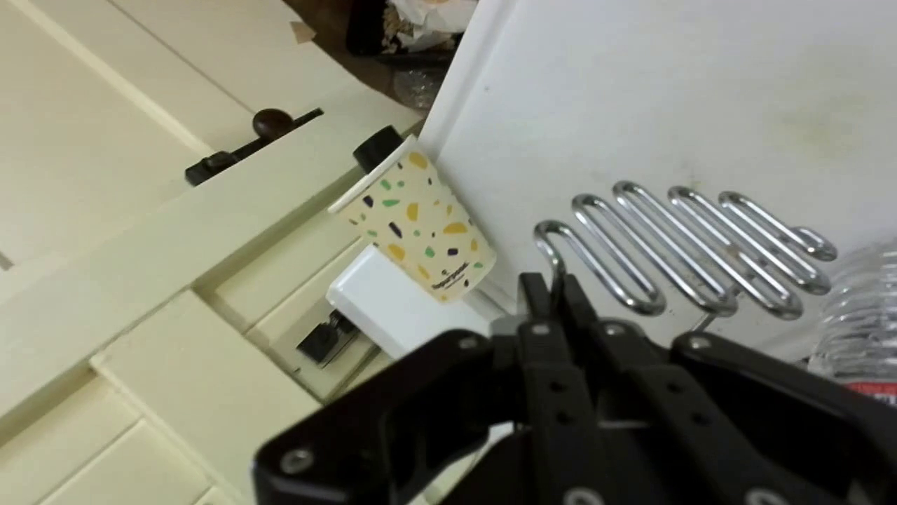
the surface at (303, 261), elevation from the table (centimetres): 2.0
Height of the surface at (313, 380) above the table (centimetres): 11.3
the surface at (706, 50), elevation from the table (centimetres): 0.0
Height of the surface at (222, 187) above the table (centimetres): 2.2
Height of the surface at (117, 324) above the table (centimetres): 19.6
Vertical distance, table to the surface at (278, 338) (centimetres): 10.4
